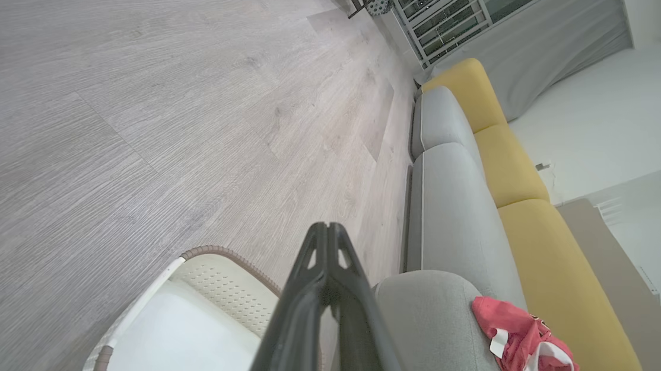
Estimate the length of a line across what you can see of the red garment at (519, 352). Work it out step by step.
Physical span ≈ 12.1 cm
Opposite edges: (497, 362), (554, 337)
Apparent span = √((554 - 497)² + (362 - 337)²) = 62 px
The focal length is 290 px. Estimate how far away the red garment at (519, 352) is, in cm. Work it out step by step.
Depth = focal length · physical span / apparent span = 290 · 12.1 / 62 = 56.6 cm
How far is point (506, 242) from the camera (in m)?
1.446
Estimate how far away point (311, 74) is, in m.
1.236
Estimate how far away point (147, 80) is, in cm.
59.1
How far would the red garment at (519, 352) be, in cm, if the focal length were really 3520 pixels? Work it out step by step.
Depth = focal length · physical span / apparent span = 3520 · 12.1 / 62 = 687.0 cm
